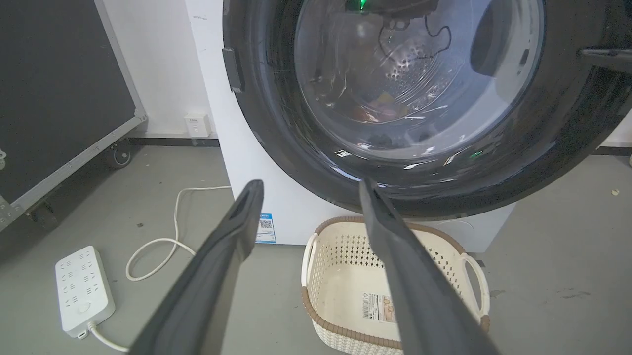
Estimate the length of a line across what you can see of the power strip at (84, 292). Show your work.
Actual size ≈ 11.5 cm
Edges: (58, 300), (109, 285)
Apparent size = sqrt((109 - 58)^2 + (300 - 285)^2) = 53 px
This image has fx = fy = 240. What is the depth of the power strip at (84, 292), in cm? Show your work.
Depth = focal length * actual size / apparent size = 240 * 11.5 / 53 = 52.1 cm
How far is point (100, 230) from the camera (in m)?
0.747
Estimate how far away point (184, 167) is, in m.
1.023
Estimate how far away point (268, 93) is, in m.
0.381
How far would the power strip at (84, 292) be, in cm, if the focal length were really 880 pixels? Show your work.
Depth = focal length * actual size / apparent size = 880 * 11.5 / 53 = 190.9 cm
